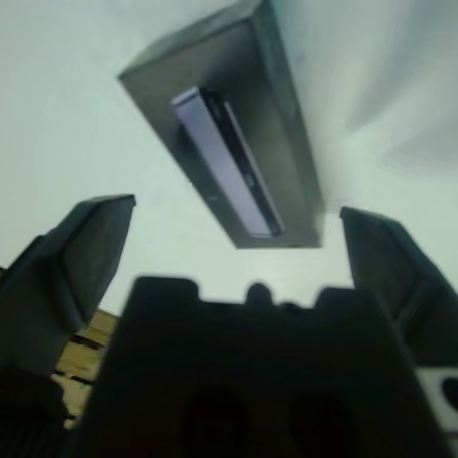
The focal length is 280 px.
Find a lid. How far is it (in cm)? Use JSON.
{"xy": [235, 114], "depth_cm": 10.6}
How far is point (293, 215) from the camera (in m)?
0.143
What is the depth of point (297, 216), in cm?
14.3
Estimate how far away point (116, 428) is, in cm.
3.7
